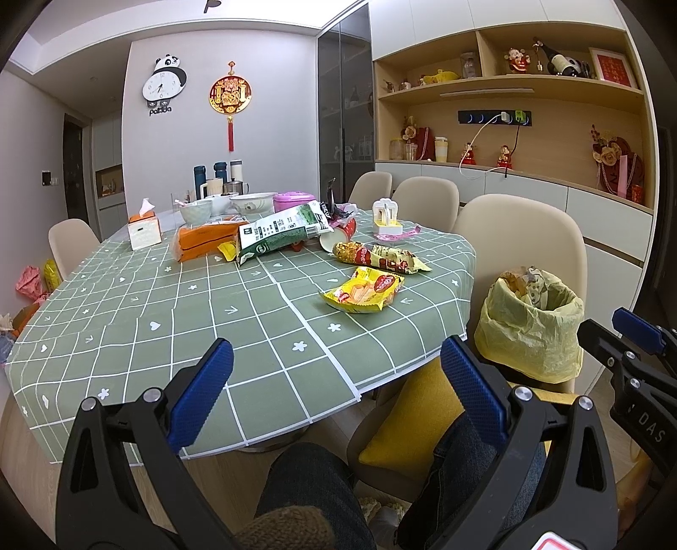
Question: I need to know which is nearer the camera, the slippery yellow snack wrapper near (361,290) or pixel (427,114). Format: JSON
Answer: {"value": "slippery yellow snack wrapper near (361,290)"}

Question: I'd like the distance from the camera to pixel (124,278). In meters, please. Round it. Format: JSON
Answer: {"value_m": 0.36}

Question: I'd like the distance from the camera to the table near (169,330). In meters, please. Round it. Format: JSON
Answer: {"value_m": 0.24}

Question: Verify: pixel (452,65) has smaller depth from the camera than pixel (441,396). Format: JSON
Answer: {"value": false}

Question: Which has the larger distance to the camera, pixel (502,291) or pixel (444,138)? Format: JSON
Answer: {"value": "pixel (444,138)"}

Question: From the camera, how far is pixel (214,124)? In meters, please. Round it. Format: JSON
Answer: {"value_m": 1.75}

